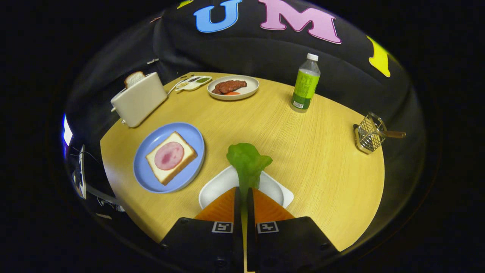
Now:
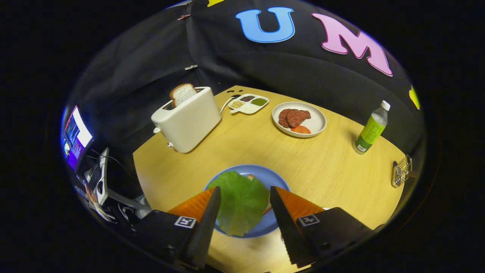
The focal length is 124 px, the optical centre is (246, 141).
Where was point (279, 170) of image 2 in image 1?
[203, 127]
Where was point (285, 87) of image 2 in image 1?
[230, 66]
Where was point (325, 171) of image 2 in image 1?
[252, 126]
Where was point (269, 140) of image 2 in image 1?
[201, 106]
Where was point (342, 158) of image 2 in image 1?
[275, 114]
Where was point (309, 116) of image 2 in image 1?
[244, 85]
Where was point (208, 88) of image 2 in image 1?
[154, 73]
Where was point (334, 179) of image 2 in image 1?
[262, 132]
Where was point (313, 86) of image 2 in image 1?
[254, 61]
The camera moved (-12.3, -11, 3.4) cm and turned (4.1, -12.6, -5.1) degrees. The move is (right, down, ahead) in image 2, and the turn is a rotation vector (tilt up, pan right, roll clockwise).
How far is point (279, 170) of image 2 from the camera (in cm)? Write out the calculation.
In image 1: (203, 127)
Lens distortion: too large to triangulate
Depth ~ 29.8 cm
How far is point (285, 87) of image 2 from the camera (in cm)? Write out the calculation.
In image 1: (230, 66)
Lens distortion: too large to triangulate
Depth ~ 57.5 cm
